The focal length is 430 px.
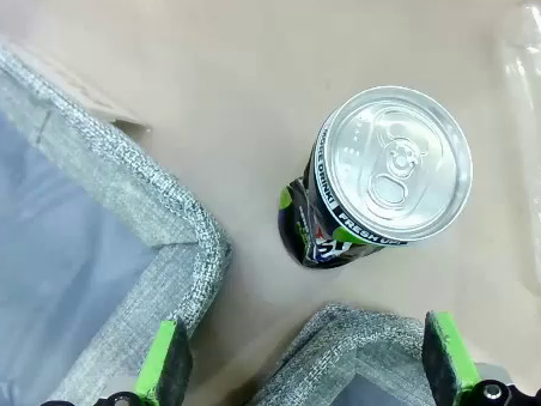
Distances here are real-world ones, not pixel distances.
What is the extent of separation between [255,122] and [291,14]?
0.085m

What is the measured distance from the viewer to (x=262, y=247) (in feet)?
0.848

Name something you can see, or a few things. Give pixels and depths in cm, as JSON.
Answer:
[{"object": "Can basket", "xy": [345, 339], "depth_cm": 17.1}, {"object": "black can", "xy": [387, 182], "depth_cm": 13.7}]

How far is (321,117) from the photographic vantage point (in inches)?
10.79

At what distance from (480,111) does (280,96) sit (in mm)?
146

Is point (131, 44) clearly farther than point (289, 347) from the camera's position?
Yes

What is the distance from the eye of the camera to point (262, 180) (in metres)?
0.265

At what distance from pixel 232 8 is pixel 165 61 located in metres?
0.060

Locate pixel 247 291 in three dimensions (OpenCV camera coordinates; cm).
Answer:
(-1.4, 5.2, 25.3)

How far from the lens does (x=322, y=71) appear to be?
0.279 m

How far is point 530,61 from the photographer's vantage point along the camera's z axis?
0.298 meters

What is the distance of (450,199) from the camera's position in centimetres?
14.1

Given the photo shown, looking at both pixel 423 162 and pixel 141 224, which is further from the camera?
pixel 141 224

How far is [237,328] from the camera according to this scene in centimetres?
24.9

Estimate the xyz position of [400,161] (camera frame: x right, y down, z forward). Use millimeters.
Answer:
(43, -14, 138)

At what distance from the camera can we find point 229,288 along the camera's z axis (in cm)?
25.3

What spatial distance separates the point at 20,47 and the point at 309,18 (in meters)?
0.209

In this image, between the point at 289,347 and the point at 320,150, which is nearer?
the point at 320,150
